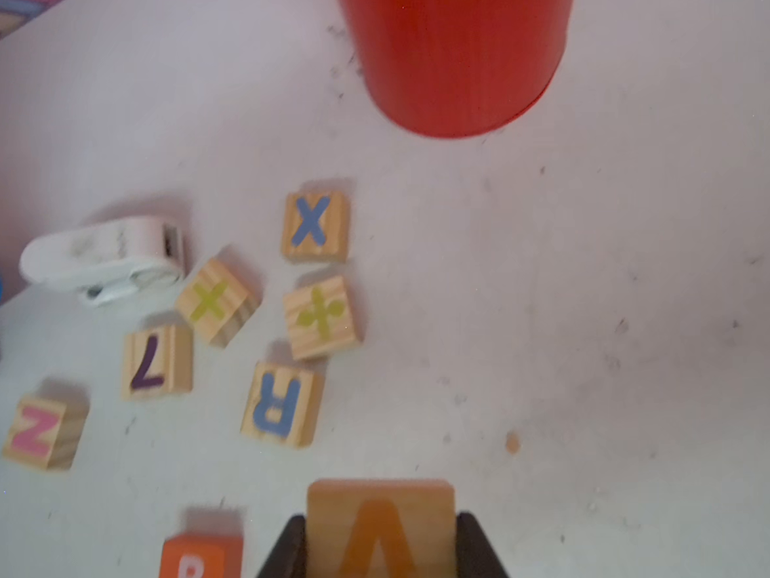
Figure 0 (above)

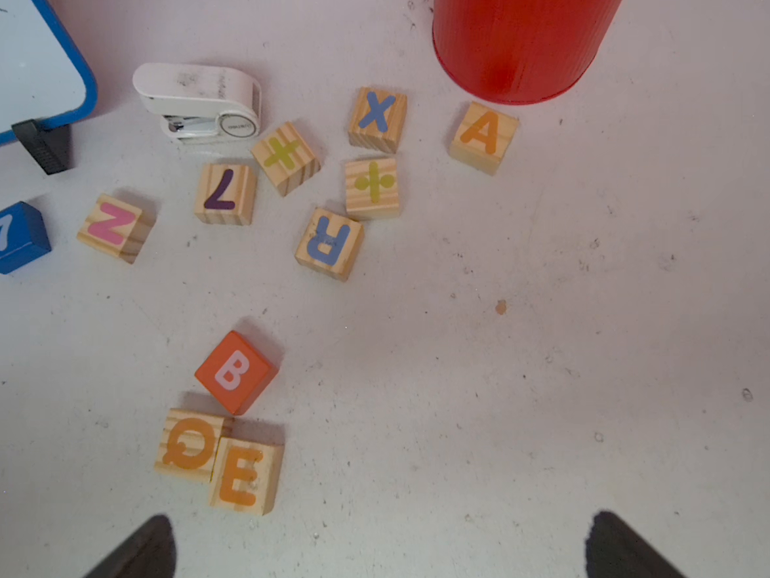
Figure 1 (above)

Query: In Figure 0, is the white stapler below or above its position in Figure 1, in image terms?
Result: below
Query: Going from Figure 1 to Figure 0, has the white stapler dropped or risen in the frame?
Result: dropped
